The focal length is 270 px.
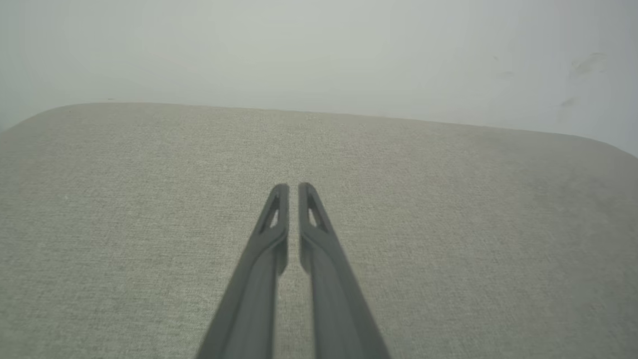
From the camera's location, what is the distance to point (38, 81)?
0.540 meters

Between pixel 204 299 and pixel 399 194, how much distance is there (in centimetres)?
20.9

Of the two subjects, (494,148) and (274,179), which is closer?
(274,179)

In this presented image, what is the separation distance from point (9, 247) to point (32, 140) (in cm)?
20.4

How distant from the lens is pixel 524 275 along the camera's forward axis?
0.783 ft

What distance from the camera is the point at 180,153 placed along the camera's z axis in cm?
31.2

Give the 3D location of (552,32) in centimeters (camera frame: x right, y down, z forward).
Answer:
(52.3, -33.0, 60.4)

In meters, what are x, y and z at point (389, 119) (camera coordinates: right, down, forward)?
(0.123, -0.107, 0.486)

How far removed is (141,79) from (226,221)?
0.518 metres

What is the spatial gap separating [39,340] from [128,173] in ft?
0.545

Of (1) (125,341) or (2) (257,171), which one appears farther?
(2) (257,171)

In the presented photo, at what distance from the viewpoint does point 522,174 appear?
36.7 centimetres

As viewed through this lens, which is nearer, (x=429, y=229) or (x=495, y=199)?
(x=429, y=229)

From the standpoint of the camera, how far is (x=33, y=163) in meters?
0.272

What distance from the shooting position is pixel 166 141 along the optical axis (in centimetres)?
33.0

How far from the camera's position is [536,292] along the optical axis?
0.228 m

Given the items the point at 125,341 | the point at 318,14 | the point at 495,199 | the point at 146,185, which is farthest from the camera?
the point at 318,14

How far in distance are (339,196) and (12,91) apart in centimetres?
80.0

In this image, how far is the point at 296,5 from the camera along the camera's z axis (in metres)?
0.518

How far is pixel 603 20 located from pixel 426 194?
0.713 metres

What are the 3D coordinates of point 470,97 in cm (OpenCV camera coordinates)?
(36.9, -20.0, 67.5)

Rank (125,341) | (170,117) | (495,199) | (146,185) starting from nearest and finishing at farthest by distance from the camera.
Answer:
(125,341) < (146,185) < (495,199) < (170,117)

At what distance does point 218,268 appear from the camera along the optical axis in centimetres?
20.2
